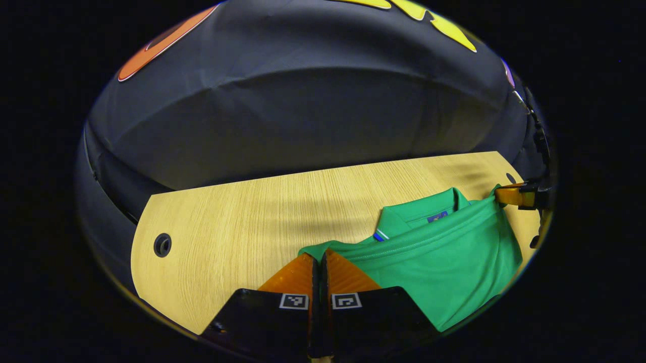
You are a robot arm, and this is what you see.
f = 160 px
> How far back from the lens is pixel (204, 220)?
A: 21.6 cm B: 34.6 cm
A
> How far back from the lens is the collar at pixel (403, 222)?
A: 1.9 cm B: 20.0 cm C: 4.2 cm D: 9.1 cm
B
> How far back from the lens is pixel (379, 77)?
A: 15.3 cm B: 8.5 cm
A
